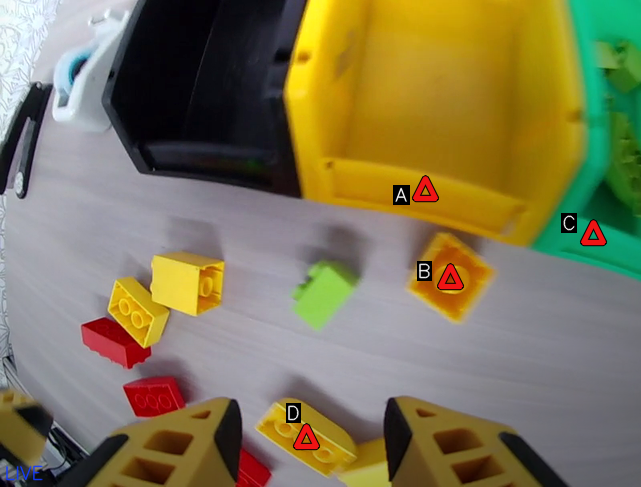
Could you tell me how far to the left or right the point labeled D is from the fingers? 10 mm left
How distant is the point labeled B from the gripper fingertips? approximately 91 mm
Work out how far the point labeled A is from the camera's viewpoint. approximately 144 mm
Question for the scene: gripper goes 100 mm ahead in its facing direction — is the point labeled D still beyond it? no
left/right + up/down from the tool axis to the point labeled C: 130 mm right and 36 mm up
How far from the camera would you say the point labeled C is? approximately 119 mm
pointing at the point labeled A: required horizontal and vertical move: 45 mm right and 41 mm up
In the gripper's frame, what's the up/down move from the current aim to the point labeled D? 113 mm down
